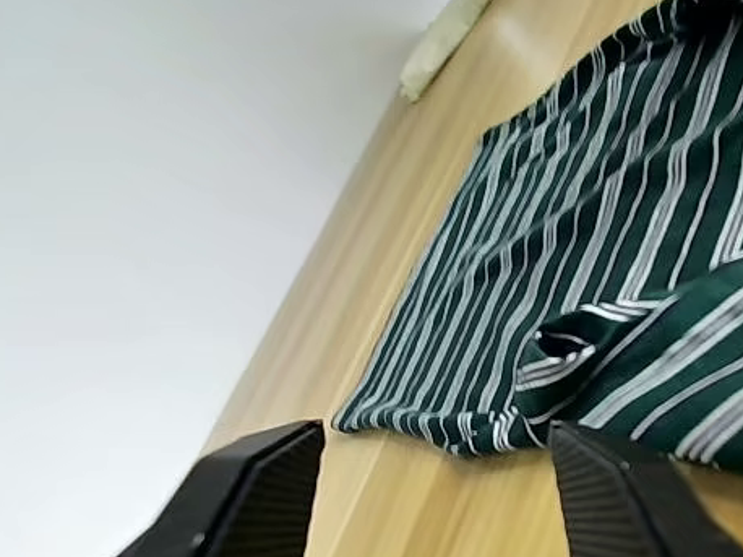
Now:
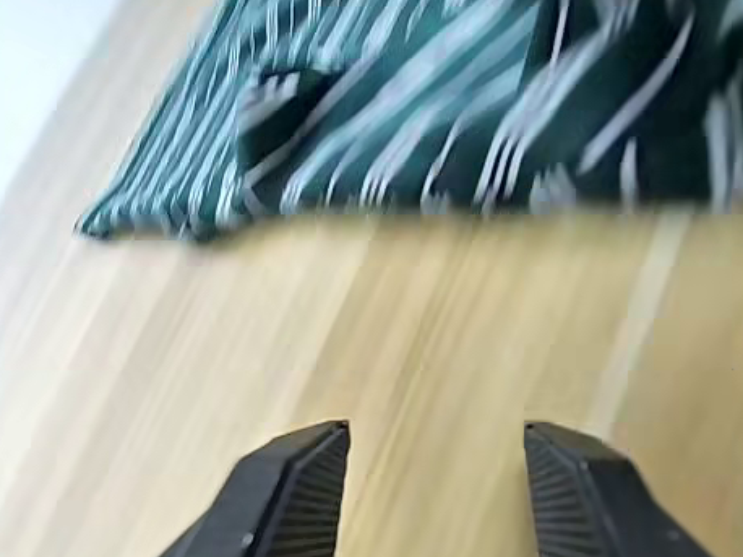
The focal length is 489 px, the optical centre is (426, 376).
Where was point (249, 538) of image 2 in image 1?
on the gripper
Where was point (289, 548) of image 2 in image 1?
on the gripper
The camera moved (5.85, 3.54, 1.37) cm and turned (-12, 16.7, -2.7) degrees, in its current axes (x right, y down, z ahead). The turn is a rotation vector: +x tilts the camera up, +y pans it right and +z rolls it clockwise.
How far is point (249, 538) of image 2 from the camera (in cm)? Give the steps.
In image 1: it moves with the camera, so can't triangulate
Estimated depth ≈ 6.0 cm
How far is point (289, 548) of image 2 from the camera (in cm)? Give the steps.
In image 1: it moves with the camera, so can't triangulate
Estimated depth ≈ 6.5 cm
